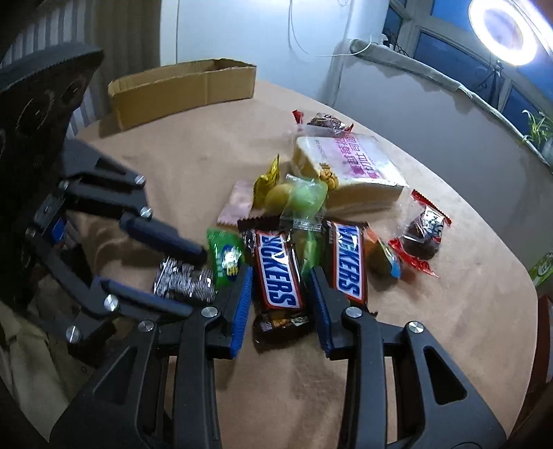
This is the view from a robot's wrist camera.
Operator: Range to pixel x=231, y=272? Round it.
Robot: 12 centimetres
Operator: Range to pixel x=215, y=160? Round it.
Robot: 20 centimetres
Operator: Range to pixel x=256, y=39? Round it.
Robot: 41 centimetres
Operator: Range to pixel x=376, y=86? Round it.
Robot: 59 centimetres
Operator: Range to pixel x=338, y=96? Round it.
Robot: 73 centimetres
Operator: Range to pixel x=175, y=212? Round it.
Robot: 15 centimetres
